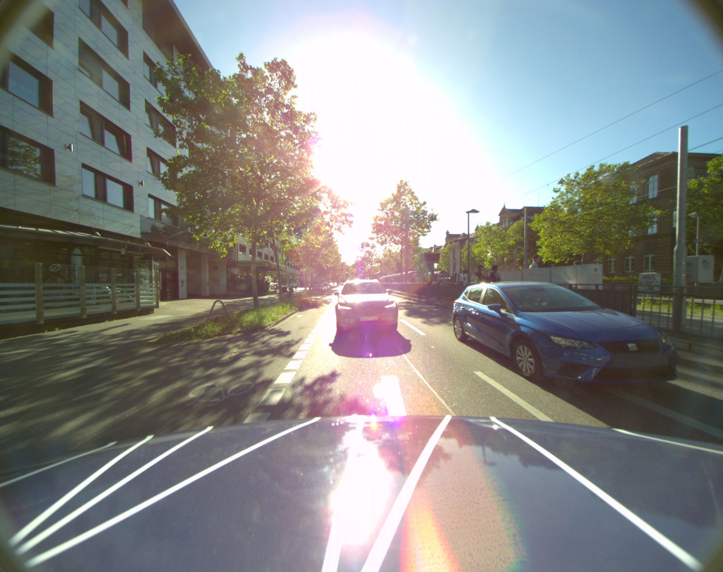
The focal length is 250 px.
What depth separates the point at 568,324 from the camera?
4.05 meters

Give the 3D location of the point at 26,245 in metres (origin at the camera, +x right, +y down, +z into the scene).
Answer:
(-13.36, -1.70, 10.09)

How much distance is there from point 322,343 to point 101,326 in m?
8.91

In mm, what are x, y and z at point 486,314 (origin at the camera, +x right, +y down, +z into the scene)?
(2276, 480, 4665)

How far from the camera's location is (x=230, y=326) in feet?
28.3

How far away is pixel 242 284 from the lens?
106 feet

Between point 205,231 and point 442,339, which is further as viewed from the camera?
point 205,231

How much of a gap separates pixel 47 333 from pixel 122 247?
6.68 metres

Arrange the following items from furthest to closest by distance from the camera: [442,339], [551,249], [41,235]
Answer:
[551,249]
[41,235]
[442,339]

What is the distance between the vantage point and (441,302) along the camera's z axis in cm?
1520

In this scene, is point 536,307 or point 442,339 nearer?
point 536,307

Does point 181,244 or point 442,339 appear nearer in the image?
point 442,339

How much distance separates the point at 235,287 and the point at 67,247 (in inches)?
752

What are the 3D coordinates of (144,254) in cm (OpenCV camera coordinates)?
(-1275, -203, 1481)

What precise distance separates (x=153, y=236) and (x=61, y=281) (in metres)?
6.80

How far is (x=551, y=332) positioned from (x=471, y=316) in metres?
1.68

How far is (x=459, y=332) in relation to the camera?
6.10m

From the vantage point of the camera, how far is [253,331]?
8440 millimetres

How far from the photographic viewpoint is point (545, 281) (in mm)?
7642

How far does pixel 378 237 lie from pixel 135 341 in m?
24.3

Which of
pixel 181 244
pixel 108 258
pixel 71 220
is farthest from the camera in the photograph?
pixel 181 244

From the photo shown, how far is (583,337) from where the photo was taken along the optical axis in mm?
3599

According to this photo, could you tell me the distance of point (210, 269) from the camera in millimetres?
29590
